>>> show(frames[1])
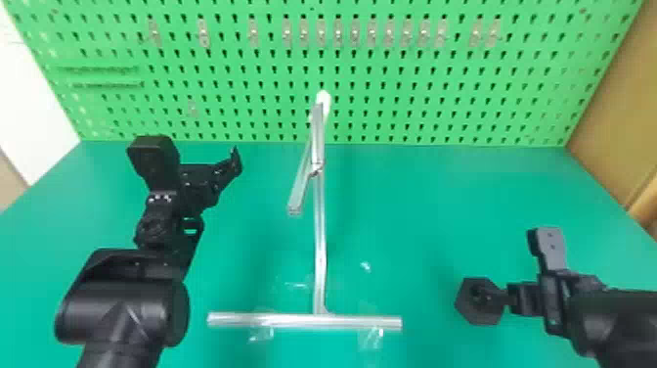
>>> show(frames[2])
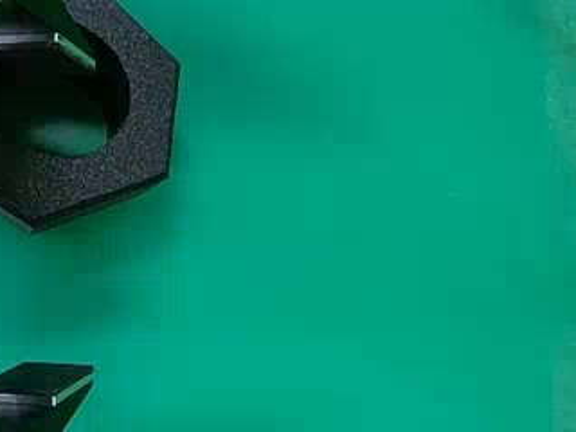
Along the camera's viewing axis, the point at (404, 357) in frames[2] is 36 centimeters out.
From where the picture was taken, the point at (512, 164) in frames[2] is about 45 centimeters away.
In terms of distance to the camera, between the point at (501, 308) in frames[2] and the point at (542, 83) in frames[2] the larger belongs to the point at (542, 83) in frames[2].
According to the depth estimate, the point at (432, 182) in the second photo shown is 39 centimeters from the camera.
